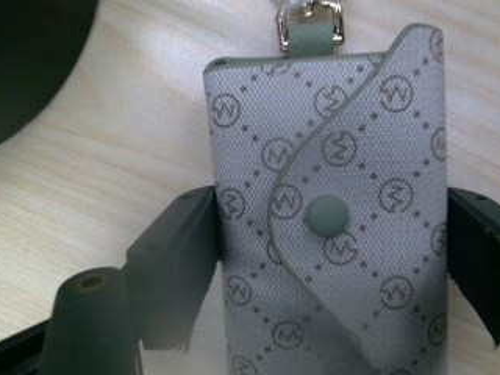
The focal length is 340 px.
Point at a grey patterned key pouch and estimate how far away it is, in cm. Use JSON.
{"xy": [327, 124], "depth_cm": 7.9}
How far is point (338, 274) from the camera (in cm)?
8.3
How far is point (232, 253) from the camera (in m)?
0.093
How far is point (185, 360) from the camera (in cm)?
11.8
